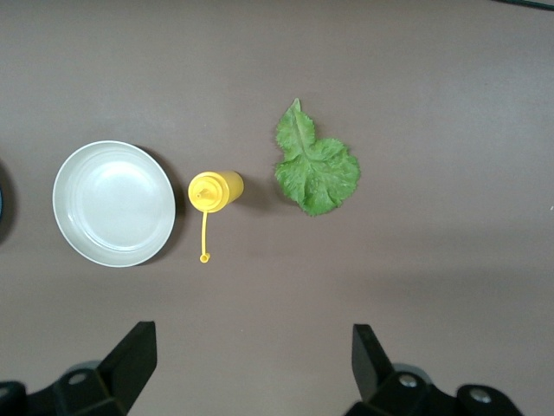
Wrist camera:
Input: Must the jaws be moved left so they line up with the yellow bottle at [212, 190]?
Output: yes
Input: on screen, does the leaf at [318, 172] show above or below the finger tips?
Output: above
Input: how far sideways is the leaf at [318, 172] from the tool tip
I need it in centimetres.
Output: right: 7.2 centimetres
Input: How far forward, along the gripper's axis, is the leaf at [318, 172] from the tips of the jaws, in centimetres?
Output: 34.8 centimetres
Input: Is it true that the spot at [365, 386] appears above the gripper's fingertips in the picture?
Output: no
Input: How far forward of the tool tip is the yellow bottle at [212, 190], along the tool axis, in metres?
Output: 0.219 metres
